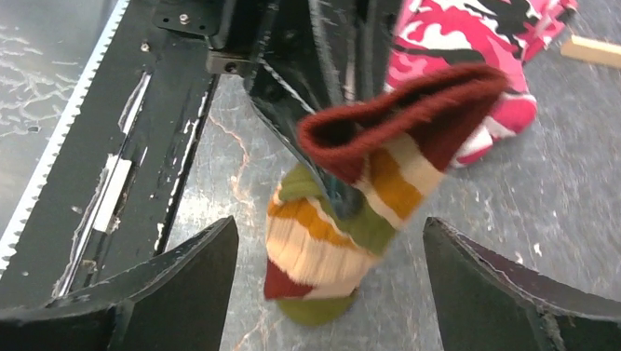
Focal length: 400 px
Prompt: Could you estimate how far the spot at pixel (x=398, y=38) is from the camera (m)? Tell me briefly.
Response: Seen from the camera, the spot at pixel (x=398, y=38) lies at a depth of 0.437 metres.

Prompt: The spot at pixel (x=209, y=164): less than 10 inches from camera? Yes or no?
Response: No.

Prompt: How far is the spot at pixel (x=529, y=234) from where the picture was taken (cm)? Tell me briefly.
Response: The spot at pixel (x=529, y=234) sits 39.0 centimetres from the camera.

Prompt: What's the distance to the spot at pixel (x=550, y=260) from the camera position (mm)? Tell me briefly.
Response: Seen from the camera, the spot at pixel (x=550, y=260) lies at a depth of 381 millimetres.

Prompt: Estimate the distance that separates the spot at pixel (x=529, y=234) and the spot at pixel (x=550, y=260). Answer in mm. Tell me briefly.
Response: The distance from the spot at pixel (x=529, y=234) to the spot at pixel (x=550, y=260) is 32 millimetres.

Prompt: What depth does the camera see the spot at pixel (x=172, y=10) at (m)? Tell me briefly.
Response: The range from the camera to the spot at pixel (x=172, y=10) is 0.455 metres.

